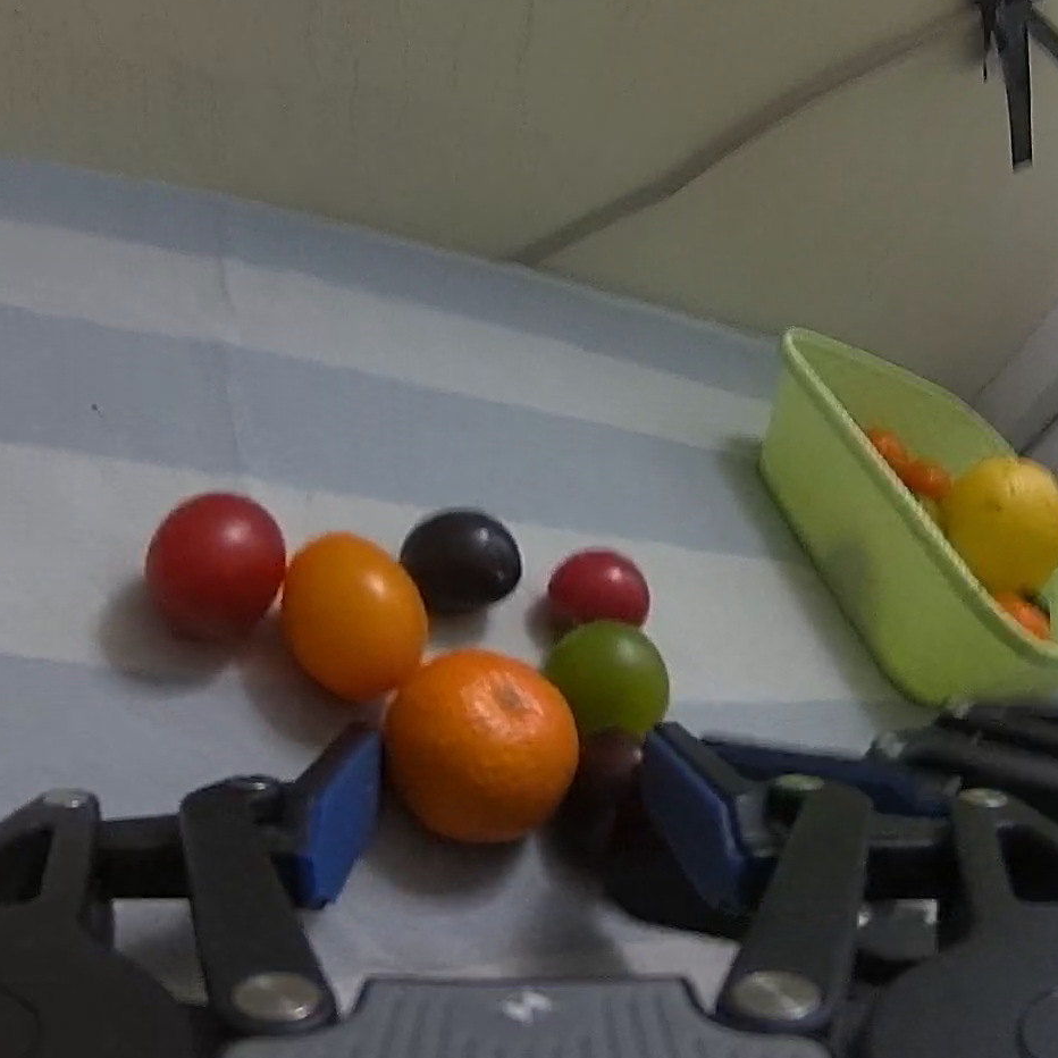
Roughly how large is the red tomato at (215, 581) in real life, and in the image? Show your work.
Physical size ≈ 2.8 cm
Opposite edges: (215, 493), (215, 635)
Size in pixels = 635 - 493 = 142 px
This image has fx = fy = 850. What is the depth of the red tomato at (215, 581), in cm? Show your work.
Depth = focal length · physical size / size in pixels = 850 · 2.8 / 142 = 16.8 cm
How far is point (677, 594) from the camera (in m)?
0.258
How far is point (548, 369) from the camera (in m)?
0.329
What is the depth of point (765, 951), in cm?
6.6
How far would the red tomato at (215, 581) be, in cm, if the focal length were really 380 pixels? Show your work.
Depth = focal length · physical size / size in pixels = 380 · 2.8 / 142 = 7.5 cm
